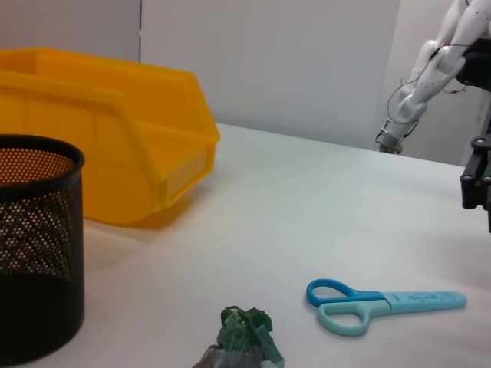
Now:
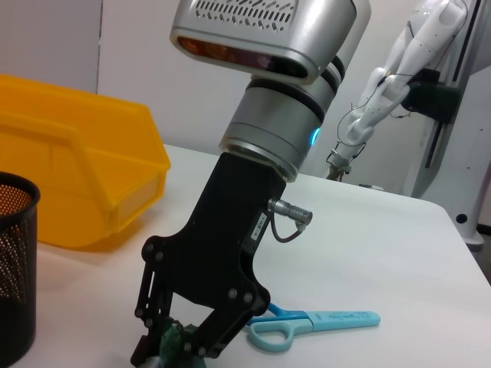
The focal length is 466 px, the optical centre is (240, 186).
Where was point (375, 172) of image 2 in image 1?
[427, 152]
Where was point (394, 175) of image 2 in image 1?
[448, 155]
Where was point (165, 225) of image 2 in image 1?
[216, 201]
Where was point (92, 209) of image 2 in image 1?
[140, 182]
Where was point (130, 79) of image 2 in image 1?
[173, 55]
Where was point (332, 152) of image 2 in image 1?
[381, 132]
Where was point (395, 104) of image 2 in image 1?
[450, 78]
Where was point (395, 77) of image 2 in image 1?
[449, 48]
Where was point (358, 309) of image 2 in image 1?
[440, 289]
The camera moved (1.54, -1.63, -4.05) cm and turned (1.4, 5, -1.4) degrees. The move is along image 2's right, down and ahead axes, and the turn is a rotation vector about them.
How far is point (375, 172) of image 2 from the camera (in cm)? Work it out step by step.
In image 1: (427, 152)
Lens distortion: small
Without the rotation = (427, 152) rotated by (-1.4, -5, 1.4) degrees = (382, 168)
Disparity in x = 382 − 375 = 7 px, too small to triangulate
Depth ≈ 231.3 cm
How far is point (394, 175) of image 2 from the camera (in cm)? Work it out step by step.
In image 1: (448, 155)
Lens distortion: small
Without the rotation = (448, 155) rotated by (-1.4, -5, 1.4) degrees = (401, 172)
Disparity in x = 401 − 394 = 7 px, too small to triangulate
Depth ≈ 228.4 cm
